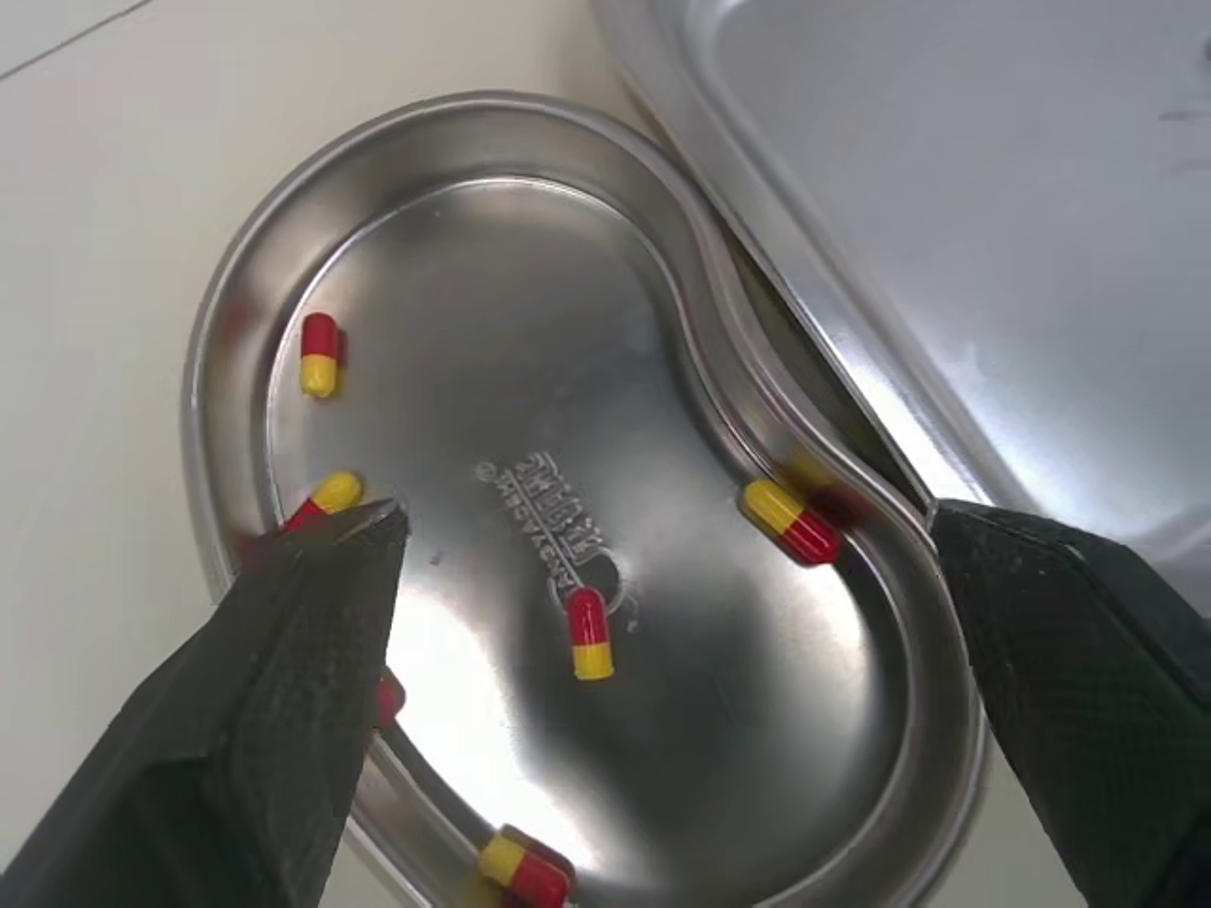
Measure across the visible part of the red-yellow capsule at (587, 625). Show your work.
Real size ≈ 1.9 cm
Edge pixels: (581, 586), (596, 680)
Size in pixels = √((596 − 581)² + (680 − 586)²) = 95 px
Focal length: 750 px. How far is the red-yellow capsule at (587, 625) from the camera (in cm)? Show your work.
Distance from the camera = focal length × real size / size in pixels = 750 × 1.9 / 95 = 15.0 cm
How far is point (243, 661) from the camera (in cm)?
6.1
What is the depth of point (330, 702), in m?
0.073
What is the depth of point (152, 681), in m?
0.062
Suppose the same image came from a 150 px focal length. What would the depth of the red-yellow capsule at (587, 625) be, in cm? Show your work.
Distance from the camera = focal length × real size / size in pixels = 150 × 1.9 / 95 = 3.0 cm
